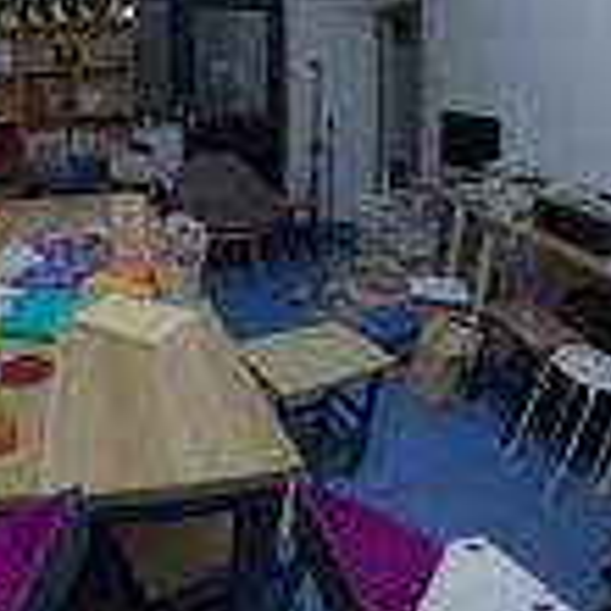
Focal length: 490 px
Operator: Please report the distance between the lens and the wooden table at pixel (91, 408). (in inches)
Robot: 23
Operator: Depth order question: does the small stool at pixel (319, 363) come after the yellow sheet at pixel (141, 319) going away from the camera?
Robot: yes
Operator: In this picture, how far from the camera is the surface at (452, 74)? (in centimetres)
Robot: 289
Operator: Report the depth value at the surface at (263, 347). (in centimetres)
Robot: 150
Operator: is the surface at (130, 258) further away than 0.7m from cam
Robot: yes
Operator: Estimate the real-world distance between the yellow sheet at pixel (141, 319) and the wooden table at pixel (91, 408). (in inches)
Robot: 10
